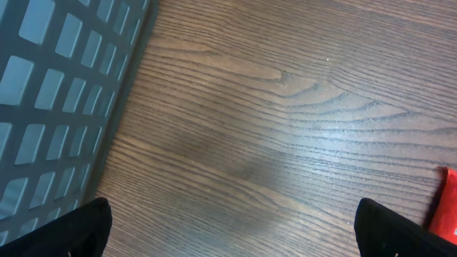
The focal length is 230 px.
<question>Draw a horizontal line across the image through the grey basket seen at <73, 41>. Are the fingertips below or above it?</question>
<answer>The fingertips appear below the grey basket seen at <73, 41> in the image.</answer>
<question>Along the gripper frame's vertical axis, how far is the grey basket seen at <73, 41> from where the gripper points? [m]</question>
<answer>Shift 0.058 meters up.</answer>
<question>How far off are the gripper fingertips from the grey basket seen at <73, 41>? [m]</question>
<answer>The gap is 0.143 meters.</answer>
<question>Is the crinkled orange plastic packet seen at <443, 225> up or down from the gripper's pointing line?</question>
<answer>You'd move down.</answer>
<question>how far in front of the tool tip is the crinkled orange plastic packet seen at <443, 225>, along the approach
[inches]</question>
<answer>3.1 inches in the pointing direction.</answer>
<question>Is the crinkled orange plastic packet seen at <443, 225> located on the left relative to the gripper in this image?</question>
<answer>No</answer>
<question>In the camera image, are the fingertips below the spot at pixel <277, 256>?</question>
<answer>No.</answer>
